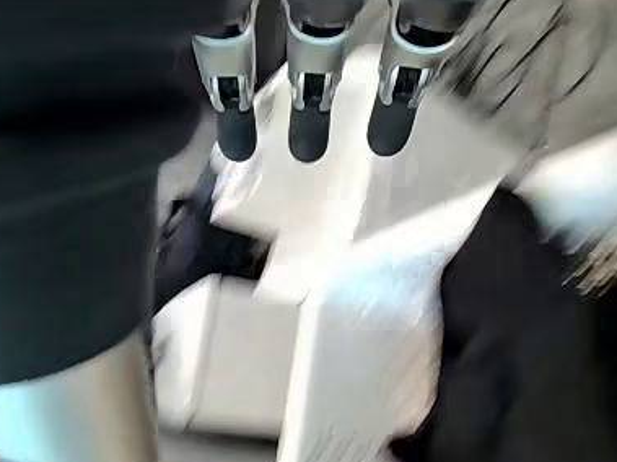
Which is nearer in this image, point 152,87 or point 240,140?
point 152,87

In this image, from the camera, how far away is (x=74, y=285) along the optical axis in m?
0.058

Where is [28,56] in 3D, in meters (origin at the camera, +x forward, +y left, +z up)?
(0.046, 0.026, 0.016)

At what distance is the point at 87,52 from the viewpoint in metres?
0.049

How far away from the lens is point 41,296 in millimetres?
56

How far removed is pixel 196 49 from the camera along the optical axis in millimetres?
130

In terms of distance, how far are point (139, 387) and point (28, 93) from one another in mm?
47

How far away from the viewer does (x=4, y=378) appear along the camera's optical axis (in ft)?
0.190

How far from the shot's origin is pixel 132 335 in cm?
6.9

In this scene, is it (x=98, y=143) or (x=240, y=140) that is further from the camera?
(x=240, y=140)

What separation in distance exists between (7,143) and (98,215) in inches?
0.50

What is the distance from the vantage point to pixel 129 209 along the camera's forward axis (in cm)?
6.0

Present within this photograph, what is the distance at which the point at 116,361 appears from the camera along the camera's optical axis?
0.217ft

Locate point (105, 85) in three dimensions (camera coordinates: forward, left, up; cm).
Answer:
(5.2, 2.1, 1.5)

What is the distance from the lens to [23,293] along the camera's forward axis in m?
0.054

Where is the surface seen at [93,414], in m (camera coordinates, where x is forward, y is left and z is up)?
(0.065, 0.030, -0.026)

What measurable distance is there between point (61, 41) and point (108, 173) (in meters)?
0.014

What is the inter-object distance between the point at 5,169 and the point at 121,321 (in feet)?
0.084

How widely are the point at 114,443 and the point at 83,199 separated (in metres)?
0.038
